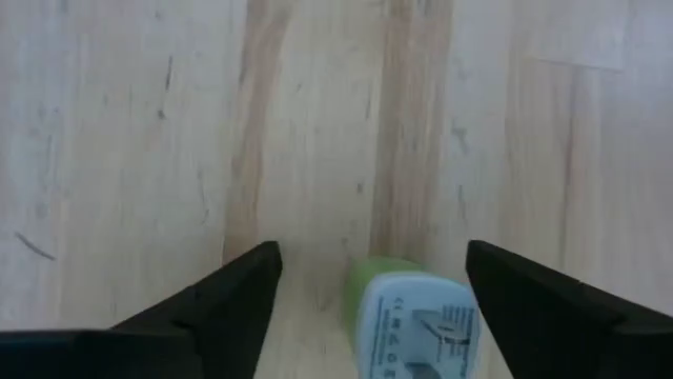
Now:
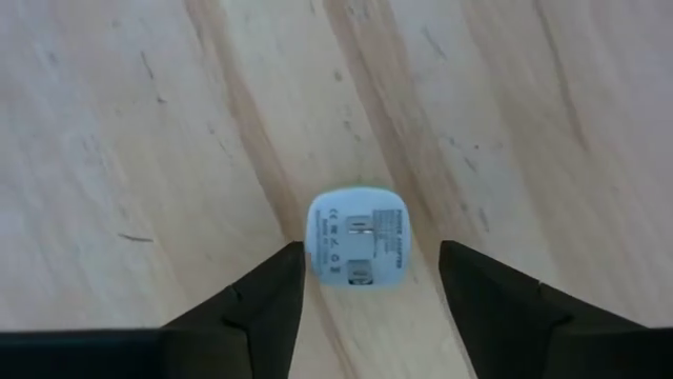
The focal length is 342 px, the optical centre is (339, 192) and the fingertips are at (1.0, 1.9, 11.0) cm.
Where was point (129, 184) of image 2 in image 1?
[66, 184]
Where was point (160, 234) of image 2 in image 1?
[68, 253]
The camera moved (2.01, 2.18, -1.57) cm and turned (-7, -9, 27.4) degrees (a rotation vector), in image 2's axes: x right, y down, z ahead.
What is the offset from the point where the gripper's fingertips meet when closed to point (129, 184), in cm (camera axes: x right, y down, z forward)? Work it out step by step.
Same point in image 1: (66, 184)
Lens distortion: small
With the camera's turn undone = (66, 184) rotated by (7, 9, -27.4) degrees = (159, 248)
Disparity in y = 248 - 184 = 64 px
Pixels from centre = 248 - 192 = 56 px
Depth = (focal length × move down - pixels from centre × move ahead) / disparity = (342 × 2.18 - 56 × (-1.57)) / 64 = (745.56 - (-87.92)) / 64 = 833.48 / 64 = 13.0 cm
Right of the camera = (x - centre x) × depth / focal length = (129 - 339) × 13.0 / 342 = -8.0 cm
Down from the camera = (y - centre y) × depth / focal length = (184 - 192) × 13.0 / 342 = -0.3 cm
Offset = (right, down, depth) - fingertips = (-8.0, -0.3, 13.0) - (1.0, 1.9, 11.0) = (-9.0, -2.2, 2.0) cm
Between the fingers? no
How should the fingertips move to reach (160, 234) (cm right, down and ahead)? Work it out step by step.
Same point in image 1: (68, 253)
Lens distortion: small
With the camera's turn undone = (68, 253) rotated by (7, 9, -27.4) degrees = (192, 300)
Disparity in y = 300 - 234 = 66 px
Pixels from centre = 300 - 192 = 108 px
Depth = (focal length × move down - pixels from centre × move ahead) / disparity = (342 × 2.18 - 108 × (-1.57)) / 66 = (745.56 - (-169.56)) / 66 = 915.12 / 66 = 13.9 cm
Right of the camera = (x - centre x) × depth / focal length = (160 - 339) × 13.9 / 342 = -7.3 cm
Down from the camera = (y - centre y) × depth / focal length = (234 - 192) × 13.9 / 342 = 1.7 cm
Offset = (right, down, depth) - fingertips = (-7.3, 1.7, 13.9) - (1.0, 1.9, 11.0) = (-8.3, -0.2, 2.9) cm
Between the fingers? no
